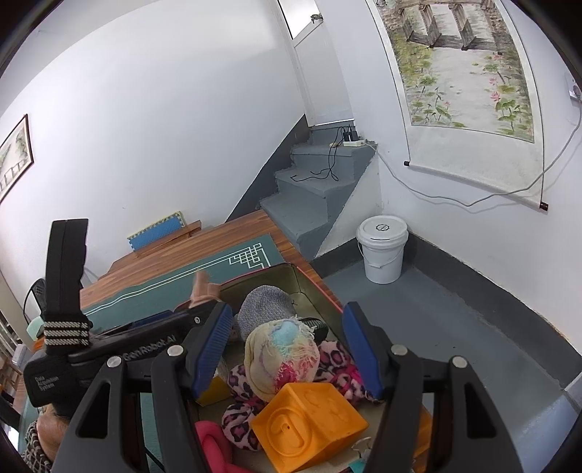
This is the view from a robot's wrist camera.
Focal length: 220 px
> Estimate how far from the lens the point at (x=432, y=208) is. [centimeters] Just the number.
97
> The pastel sock ball at (x=282, y=355) is how far from the camera? [centimeters] Just the number.
14
> What's the distance from my viewpoint to the point at (x=401, y=298)? [centimeters] Just the number.
115
> How far back from the lens is the point at (x=246, y=210)? [centimeters] Just the number.
207
